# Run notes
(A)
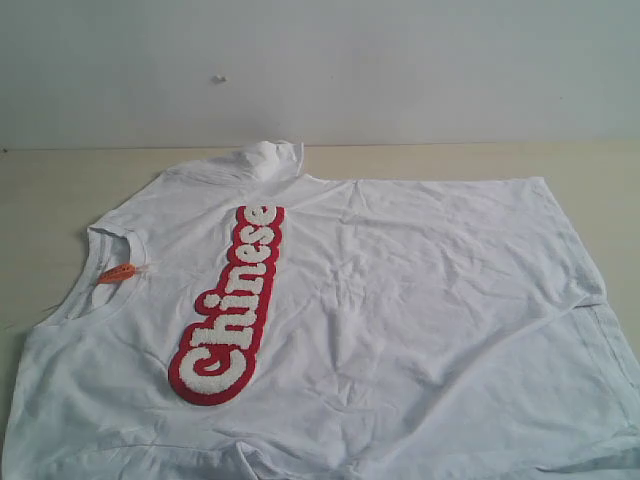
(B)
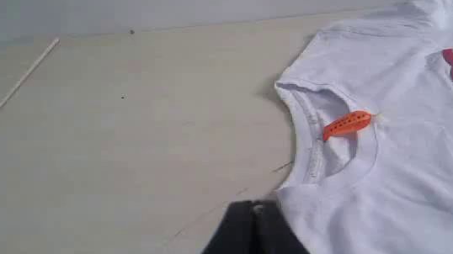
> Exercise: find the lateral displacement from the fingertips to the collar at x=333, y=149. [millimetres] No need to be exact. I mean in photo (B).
right by 79 millimeters
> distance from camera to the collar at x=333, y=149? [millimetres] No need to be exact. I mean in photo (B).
approximately 390 millimeters
